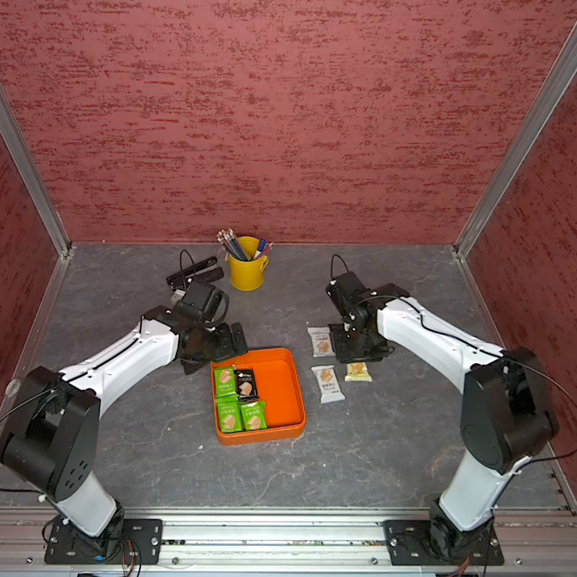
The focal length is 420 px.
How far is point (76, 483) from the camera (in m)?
0.481
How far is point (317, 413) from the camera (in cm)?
91.6
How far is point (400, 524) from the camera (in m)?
0.772
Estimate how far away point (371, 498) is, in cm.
81.0
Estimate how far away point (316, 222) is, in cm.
121.0
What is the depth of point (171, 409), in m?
0.921
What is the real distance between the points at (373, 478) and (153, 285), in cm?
70.9
